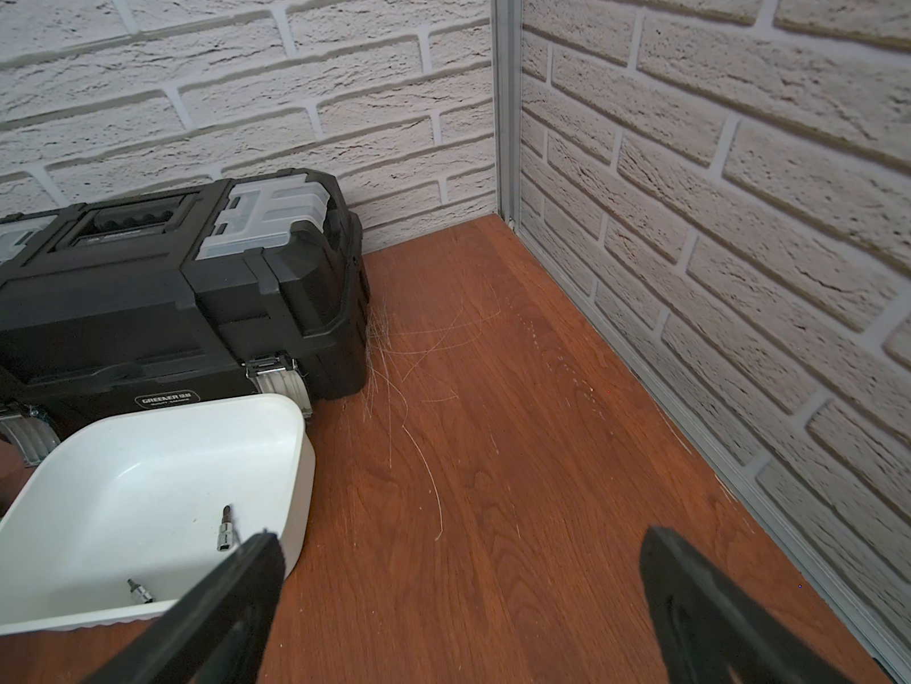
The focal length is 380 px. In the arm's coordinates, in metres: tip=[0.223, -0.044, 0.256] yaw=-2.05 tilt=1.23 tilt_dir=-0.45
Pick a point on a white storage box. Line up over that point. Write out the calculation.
White storage box: pixel (113, 516)
Where the gripper would land: (498, 672)
Offset right in the picture: about -0.364 m
Offset up in the picture: about 0.108 m
Picture right, in the arm's axes = (cos(yaw), sin(yaw)) = (cos(-2.05), sin(-2.05)) = (-0.461, -0.887)
Picture up, in the arm's axes = (-sin(yaw), cos(yaw)) = (0.887, -0.461)
Move = offset right * picture right + offset up * picture up = -0.364 * (-0.461, -0.887) + 0.108 * (0.887, -0.461) = (0.264, 0.273) m
Target = tip + move = (0.223, -0.044) + (0.264, 0.273) = (0.487, 0.229) m
Length of the move = sqrt(0.264^2 + 0.273^2) = 0.380 m
Lined up before the move (within 0.02 m)? 0.380 >= 0.02, so no
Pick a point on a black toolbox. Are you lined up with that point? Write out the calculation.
Black toolbox: pixel (184, 295)
Where the gripper would land: (498, 672)
Offset right in the picture: about -0.243 m
Offset up in the picture: about 0.211 m
Picture right, in the arm's axes = (cos(yaw), sin(yaw)) = (cos(-2.05), sin(-2.05)) = (-0.461, -0.887)
Picture up, in the arm's axes = (-sin(yaw), cos(yaw)) = (0.887, -0.461)
Move = offset right * picture right + offset up * picture up = -0.243 * (-0.461, -0.887) + 0.211 * (0.887, -0.461) = (0.299, 0.118) m
Target = tip + move = (0.223, -0.044) + (0.299, 0.118) = (0.522, 0.074) m
Length of the move = sqrt(0.299^2 + 0.118^2) = 0.321 m
Lined up (within 0.02 m)? 0.321 >= 0.02, so no
